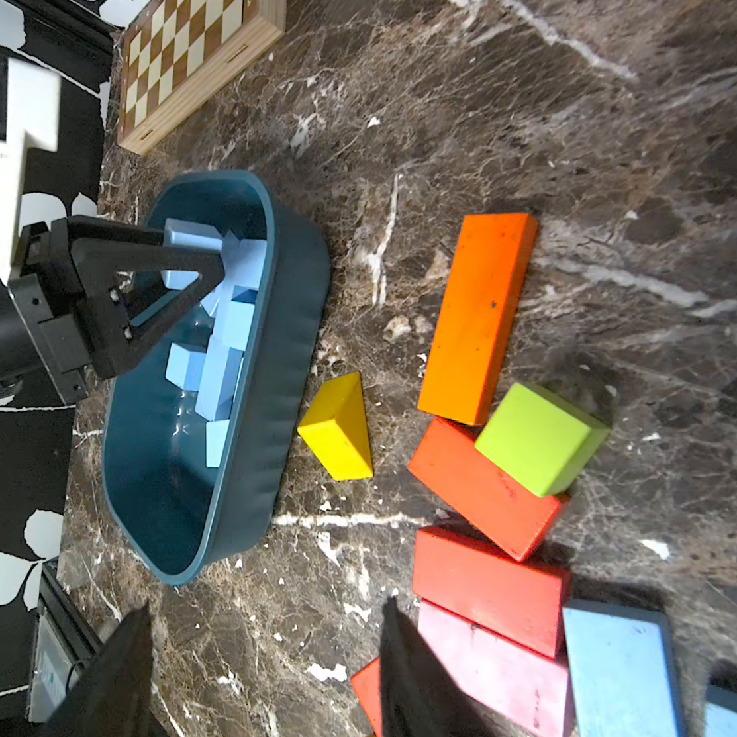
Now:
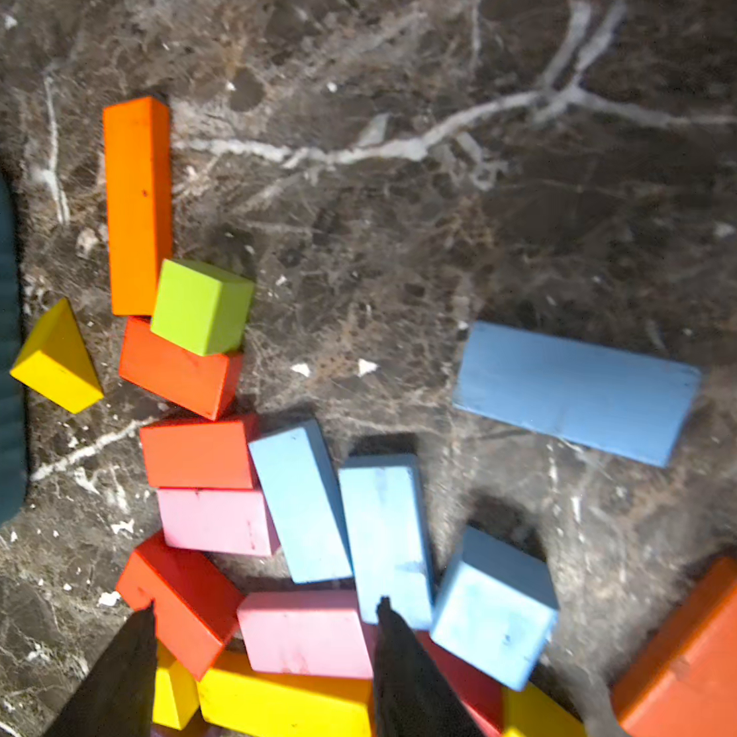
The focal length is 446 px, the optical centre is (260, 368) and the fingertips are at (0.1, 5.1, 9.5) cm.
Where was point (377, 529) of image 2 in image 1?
out of view
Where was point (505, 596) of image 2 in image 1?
out of view
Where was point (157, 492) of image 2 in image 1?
[416, 601]
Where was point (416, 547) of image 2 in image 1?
out of view
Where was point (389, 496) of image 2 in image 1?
out of view
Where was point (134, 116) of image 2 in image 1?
[503, 229]
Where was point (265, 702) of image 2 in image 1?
out of view
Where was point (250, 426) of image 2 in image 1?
[565, 586]
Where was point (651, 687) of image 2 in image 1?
out of view
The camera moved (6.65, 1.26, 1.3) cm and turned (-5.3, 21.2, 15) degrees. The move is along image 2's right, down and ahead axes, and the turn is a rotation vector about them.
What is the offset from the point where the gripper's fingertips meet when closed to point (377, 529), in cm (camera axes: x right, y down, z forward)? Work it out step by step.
Same point in image 1: out of view, so can't triangulate
Estimated depth ≈ 17.3 cm
Right of the camera ≈ 4.6 cm
Down from the camera ≈ 5.8 cm
From the fingertips = (right, down, depth) - fingertips = (4.6, 5.8, 17.3) - (0.1, 5.1, 9.5) = (4.5, 0.7, 7.8) cm
Between the fingers? no
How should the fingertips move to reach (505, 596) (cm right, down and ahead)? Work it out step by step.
Same point in image 1: out of view, so can't triangulate
Estimated depth ≈ 14.2 cm
Right of the camera ≈ 7.8 cm
Down from the camera ≈ 6.8 cm
From the fingertips = (right, down, depth) - fingertips = (7.8, 6.8, 14.2) - (0.1, 5.1, 9.5) = (7.7, 1.7, 4.7) cm
Between the fingers? no
